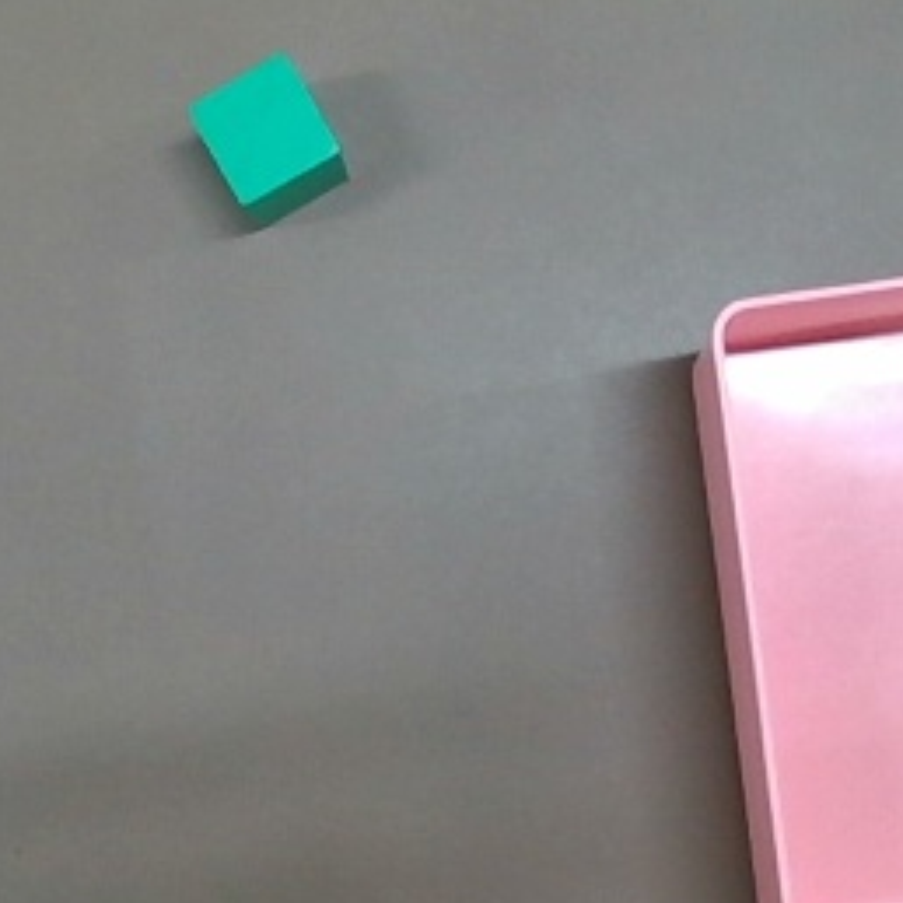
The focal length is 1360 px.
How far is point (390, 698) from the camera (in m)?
0.641
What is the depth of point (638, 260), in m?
0.620
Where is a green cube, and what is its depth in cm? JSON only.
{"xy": [274, 152], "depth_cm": 57.3}
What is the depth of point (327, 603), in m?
0.637
